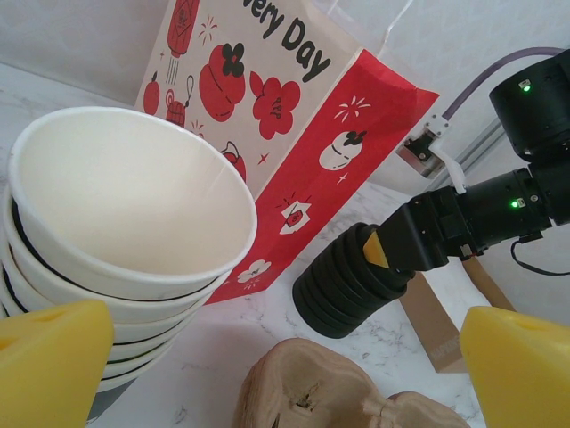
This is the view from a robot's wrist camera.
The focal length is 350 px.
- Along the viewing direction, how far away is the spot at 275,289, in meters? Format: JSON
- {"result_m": 0.404}
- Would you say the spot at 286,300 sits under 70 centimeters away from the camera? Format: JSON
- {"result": true}
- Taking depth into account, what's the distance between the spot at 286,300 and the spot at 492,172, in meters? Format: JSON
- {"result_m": 0.659}
